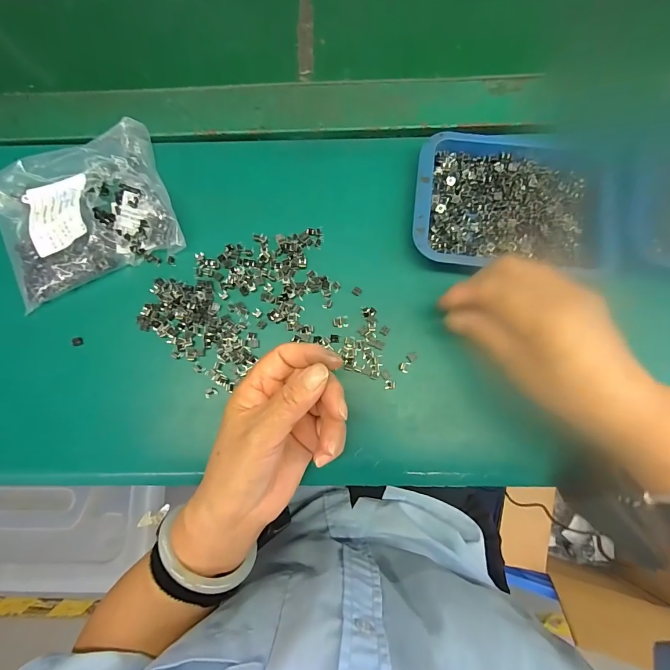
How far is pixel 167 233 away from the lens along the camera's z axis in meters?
0.301

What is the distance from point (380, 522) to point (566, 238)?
32.5 cm

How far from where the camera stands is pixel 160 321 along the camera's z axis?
0.295m

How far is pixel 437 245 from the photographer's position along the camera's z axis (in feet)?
1.010

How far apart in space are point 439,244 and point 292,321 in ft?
0.458

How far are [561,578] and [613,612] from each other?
124 millimetres

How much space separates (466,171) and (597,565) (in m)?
1.026

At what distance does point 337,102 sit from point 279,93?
5.6 centimetres

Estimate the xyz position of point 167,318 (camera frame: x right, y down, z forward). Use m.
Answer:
(-0.140, -0.014, 0.296)

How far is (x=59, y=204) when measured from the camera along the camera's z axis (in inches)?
11.62

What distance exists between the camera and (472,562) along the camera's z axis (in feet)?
1.261

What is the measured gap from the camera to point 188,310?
29.5cm

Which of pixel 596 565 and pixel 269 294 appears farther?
pixel 596 565

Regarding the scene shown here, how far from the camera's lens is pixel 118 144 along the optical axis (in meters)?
0.308

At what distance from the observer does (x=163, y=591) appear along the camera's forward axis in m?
0.250

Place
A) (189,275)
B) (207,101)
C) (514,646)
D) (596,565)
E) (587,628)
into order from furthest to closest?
(596,565) → (587,628) → (207,101) → (189,275) → (514,646)

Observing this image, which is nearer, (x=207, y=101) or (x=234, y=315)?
(x=234, y=315)

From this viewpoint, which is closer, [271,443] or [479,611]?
[271,443]

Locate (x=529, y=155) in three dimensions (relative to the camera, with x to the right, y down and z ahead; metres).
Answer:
(0.166, -0.156, 0.314)

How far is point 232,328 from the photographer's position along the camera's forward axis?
29.5 centimetres

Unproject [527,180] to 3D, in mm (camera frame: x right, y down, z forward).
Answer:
(163, -132, 312)

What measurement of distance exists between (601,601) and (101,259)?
3.465ft

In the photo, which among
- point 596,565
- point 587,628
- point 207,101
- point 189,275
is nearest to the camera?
point 189,275
